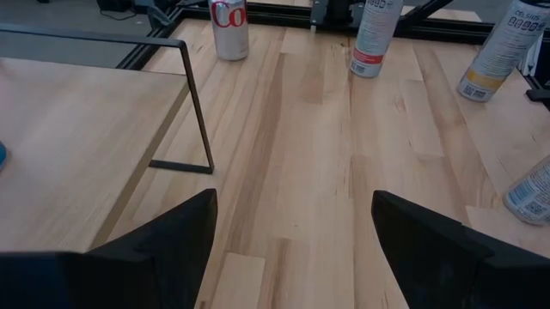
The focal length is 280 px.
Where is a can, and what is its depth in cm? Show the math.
Location: (516, 33)
Edge pixels: (489, 38), (520, 59)
Span in pixels = √((520 − 489)² + (59 − 38)²) = 37 px
True span ≈ 5.5 cm
Distance = focal length × true span ÷ span in pixels = 280 × 5.5 ÷ 37 = 41.6 cm
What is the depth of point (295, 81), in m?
0.51
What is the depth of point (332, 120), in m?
0.44
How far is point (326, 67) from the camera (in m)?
0.54
